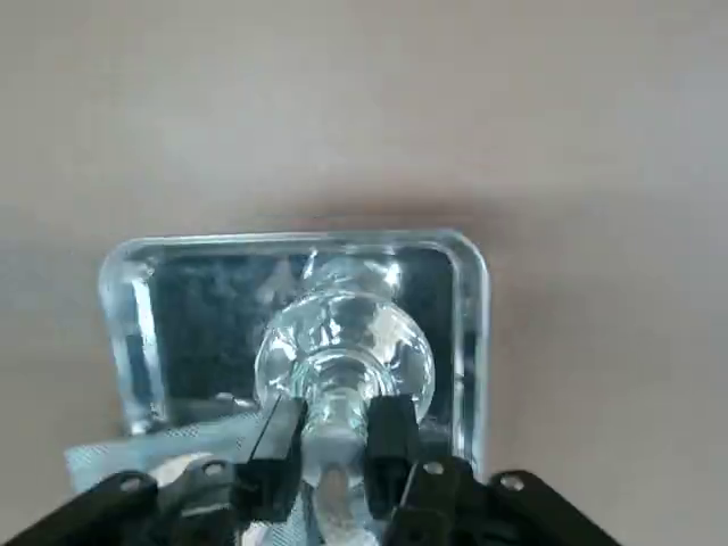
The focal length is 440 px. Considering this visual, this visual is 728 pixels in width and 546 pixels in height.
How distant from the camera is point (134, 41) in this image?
22.4 centimetres

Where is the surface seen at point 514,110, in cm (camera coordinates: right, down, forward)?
(7.9, -8.9, 23.4)

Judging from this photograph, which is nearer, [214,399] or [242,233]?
[242,233]

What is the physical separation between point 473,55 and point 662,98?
0.105 meters

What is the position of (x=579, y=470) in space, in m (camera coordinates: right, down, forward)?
(0.137, 0.125, 0.283)

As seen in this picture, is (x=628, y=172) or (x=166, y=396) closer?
(x=628, y=172)

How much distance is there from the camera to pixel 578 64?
22.9 centimetres

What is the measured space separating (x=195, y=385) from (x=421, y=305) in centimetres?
14.5

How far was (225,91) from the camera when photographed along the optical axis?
0.230 metres

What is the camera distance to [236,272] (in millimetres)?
251

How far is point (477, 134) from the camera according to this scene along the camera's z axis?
237 millimetres

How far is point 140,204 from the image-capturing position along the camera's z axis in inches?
9.56

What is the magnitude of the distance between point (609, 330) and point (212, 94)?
0.860 ft

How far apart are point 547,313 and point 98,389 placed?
27.5cm

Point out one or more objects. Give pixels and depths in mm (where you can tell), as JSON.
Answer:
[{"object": "metal tray", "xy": [126, 341], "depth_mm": 244}, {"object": "clear glass burner bottle", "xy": [341, 341]}]

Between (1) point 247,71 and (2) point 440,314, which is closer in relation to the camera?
(1) point 247,71

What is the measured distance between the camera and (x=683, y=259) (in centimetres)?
25.3

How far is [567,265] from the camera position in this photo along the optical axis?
0.830ft
